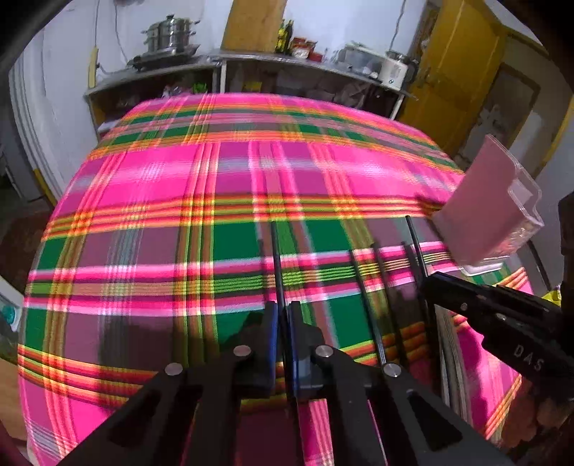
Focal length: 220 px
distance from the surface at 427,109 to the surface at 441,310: 64 inches
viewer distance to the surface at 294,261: 7 inches
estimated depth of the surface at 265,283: 6 inches
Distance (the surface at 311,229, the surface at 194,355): 5 inches
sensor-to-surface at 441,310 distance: 6 inches
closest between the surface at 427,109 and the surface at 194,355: the surface at 194,355
